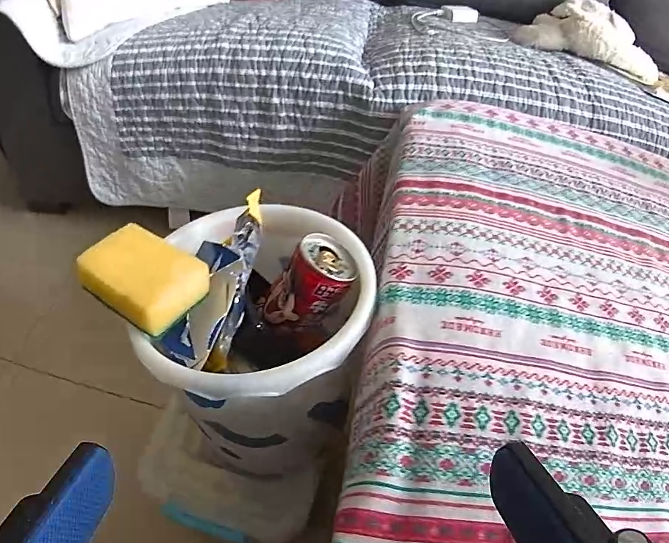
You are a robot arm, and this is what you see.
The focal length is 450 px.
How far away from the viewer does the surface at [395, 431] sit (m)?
Estimated at 0.230 m.
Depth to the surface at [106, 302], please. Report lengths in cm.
Depth: 27.1 cm.
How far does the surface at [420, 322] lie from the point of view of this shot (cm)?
Estimated at 29.0 cm.
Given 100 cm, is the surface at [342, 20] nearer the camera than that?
yes
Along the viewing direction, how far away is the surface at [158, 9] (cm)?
The depth is 72.8 cm.
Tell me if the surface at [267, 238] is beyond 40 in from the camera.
no
